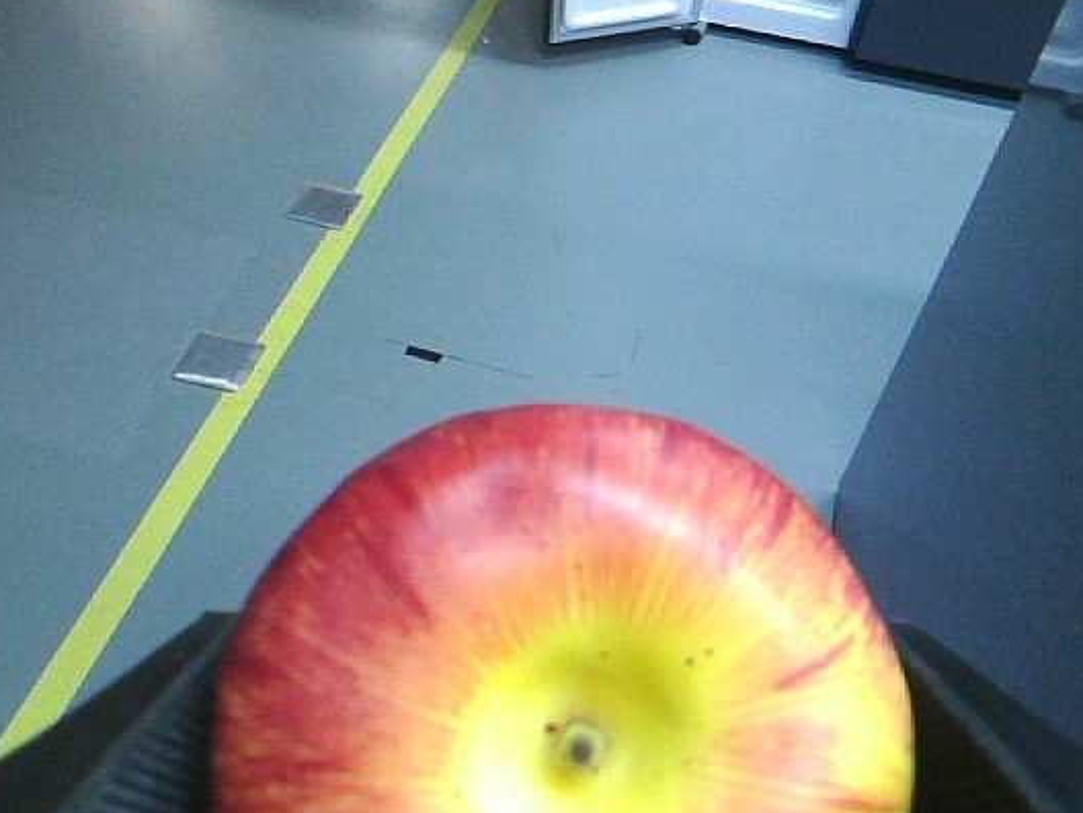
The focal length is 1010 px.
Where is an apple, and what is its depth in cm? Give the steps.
Pixel: (563, 701)
Opposite edges: (220, 683), (903, 683)
Size in pixels = 903 - 220 = 683 px
Physical size ≈ 7.0 cm
Depth = focal length × physical size / size in pixels = 1010 × 7.0 / 683 = 10.4 cm
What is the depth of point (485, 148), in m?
2.172
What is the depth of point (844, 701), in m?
0.100
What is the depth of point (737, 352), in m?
1.819
